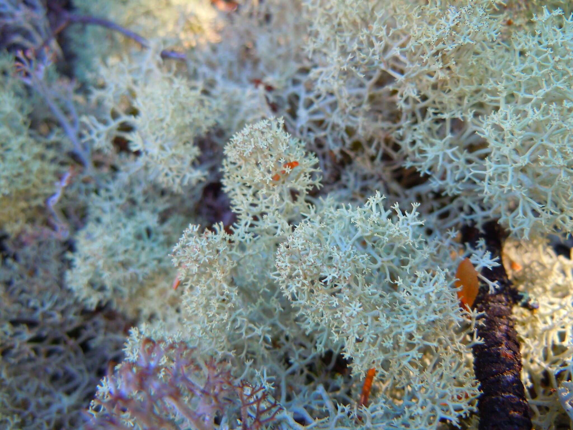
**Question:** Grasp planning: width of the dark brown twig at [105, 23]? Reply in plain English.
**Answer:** About 0.2 cm.

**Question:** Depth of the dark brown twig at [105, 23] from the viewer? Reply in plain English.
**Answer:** The camera is 13.2 cm from the dark brown twig at [105, 23].

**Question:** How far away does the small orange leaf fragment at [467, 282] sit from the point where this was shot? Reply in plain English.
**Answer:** About 9.6 cm.

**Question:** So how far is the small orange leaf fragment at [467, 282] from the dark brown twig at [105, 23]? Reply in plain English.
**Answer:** My estimate is 10.8 cm.

